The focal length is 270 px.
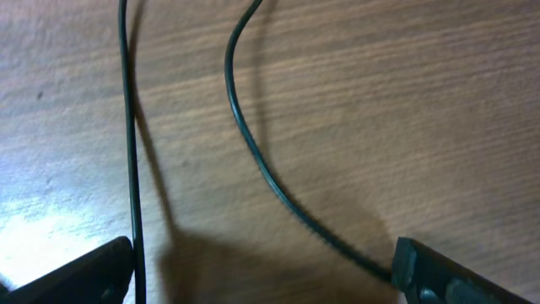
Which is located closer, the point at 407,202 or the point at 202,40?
the point at 407,202

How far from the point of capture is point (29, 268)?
0.109 metres

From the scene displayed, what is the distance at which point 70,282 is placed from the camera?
0.213ft

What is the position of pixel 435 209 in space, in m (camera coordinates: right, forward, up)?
(0.065, 0.105, -0.023)

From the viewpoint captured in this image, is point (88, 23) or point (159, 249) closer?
point (159, 249)

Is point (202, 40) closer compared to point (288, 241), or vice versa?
point (288, 241)

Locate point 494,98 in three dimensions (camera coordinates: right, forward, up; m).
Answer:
(0.098, 0.117, 0.023)

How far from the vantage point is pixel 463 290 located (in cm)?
6.5

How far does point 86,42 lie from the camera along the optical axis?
13.9cm

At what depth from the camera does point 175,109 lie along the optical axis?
0.125 metres

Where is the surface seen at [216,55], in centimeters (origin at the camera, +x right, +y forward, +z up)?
(-2.5, 13.2, 4.6)

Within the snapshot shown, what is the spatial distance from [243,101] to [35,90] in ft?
0.339

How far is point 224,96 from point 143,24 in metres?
0.062

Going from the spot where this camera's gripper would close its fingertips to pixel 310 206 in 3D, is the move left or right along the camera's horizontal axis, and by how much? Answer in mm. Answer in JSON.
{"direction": "right", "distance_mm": 17}

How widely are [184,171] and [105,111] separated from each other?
0.050m

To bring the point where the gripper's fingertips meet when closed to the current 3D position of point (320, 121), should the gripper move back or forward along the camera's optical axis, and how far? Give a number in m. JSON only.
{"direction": "forward", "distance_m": 0.024}

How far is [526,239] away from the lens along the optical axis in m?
0.100

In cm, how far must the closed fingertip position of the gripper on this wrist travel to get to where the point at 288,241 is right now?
1.4

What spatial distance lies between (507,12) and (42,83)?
227mm

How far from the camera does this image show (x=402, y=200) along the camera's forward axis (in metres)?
0.107

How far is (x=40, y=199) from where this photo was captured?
0.117m

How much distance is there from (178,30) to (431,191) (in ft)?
0.450

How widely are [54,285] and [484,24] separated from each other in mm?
187

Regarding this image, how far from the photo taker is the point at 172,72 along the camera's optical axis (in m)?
0.131

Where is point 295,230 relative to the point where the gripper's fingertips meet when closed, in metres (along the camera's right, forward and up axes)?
(0.011, 0.012, 0.004)
